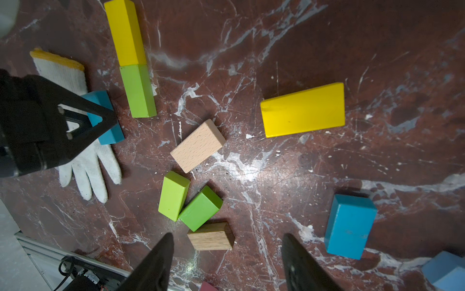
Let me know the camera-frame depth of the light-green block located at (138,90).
6.7 in
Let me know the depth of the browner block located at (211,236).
8.3 in
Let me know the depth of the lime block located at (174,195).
8.1 in
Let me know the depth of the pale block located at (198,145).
6.7 in
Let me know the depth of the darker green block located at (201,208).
7.8 in
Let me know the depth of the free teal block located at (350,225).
6.0 in
